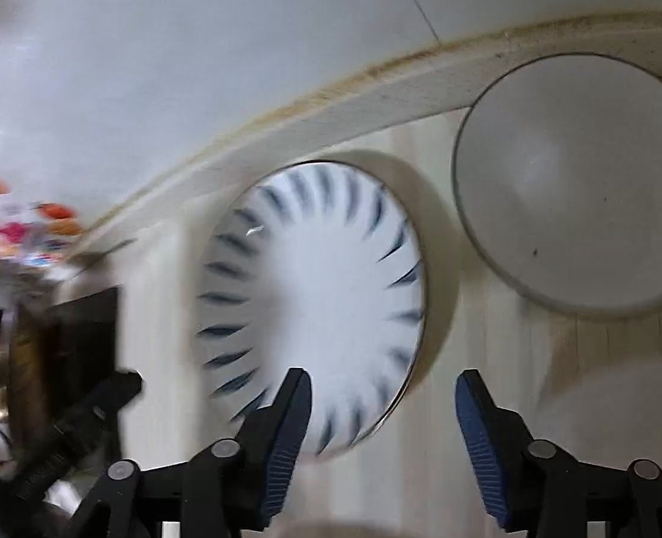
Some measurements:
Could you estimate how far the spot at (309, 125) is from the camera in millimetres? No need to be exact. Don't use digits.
two hundred twenty-eight millimetres
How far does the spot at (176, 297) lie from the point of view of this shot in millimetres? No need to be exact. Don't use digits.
three hundred thirty-seven millimetres
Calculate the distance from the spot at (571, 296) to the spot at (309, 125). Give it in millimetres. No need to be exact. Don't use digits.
one hundred eighty-six millimetres
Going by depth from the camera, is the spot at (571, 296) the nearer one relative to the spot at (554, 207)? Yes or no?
yes
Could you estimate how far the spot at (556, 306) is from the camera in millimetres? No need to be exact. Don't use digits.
one hundred ten millimetres
